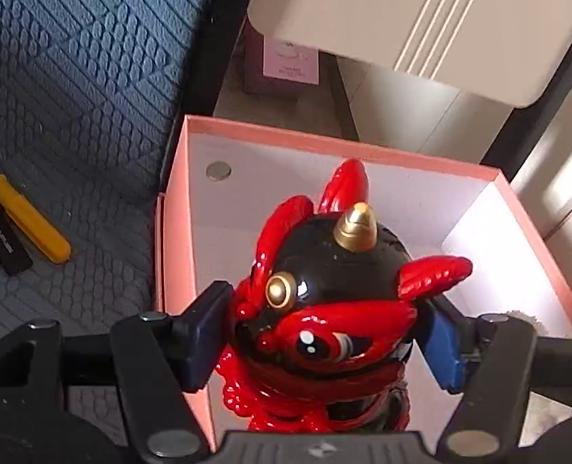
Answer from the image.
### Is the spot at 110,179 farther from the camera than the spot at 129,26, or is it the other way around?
The spot at 110,179 is further.

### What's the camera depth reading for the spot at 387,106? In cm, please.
Around 108.2 centimetres.

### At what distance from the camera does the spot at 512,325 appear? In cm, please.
Depth: 9.9 centimetres.

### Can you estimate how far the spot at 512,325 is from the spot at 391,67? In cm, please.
That's roughly 32.3 centimetres.

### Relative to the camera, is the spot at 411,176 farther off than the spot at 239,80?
Nope.

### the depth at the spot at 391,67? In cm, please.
Estimated at 38.2 centimetres.

